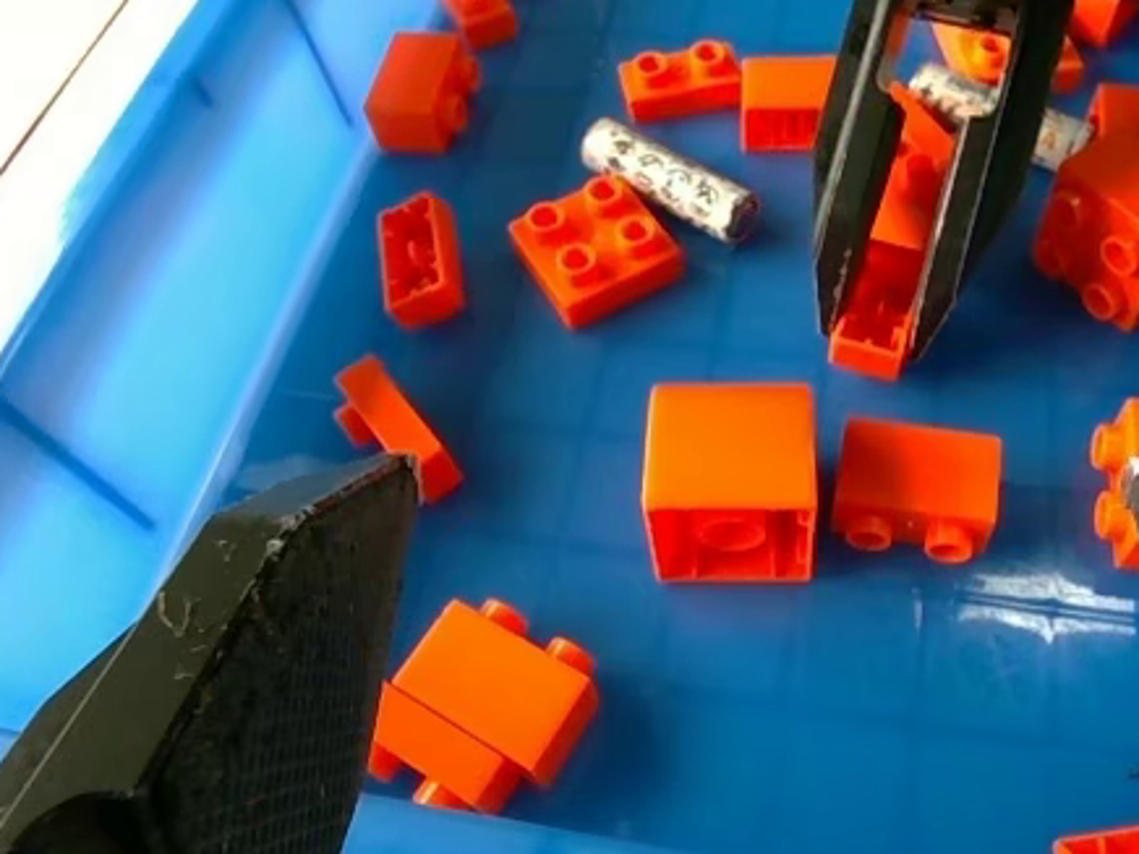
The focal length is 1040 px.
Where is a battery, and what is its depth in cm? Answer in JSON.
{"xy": [672, 184], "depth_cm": 23.8}
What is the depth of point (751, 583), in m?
0.195
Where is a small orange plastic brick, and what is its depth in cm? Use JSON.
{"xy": [730, 447], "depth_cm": 17.9}
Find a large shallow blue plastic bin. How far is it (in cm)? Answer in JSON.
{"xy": [824, 779], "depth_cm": 17.5}
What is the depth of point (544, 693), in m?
0.172
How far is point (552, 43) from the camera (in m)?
0.283
